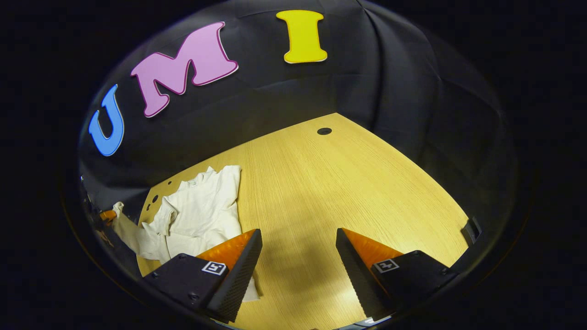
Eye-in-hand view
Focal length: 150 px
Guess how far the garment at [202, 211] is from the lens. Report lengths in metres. 0.338 m
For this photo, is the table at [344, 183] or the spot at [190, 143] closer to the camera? The table at [344, 183]
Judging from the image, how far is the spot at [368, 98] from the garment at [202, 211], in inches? 31.6 in
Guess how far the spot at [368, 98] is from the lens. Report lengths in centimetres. 53.7 cm
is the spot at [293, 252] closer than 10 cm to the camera Nope
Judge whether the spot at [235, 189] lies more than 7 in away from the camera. Yep
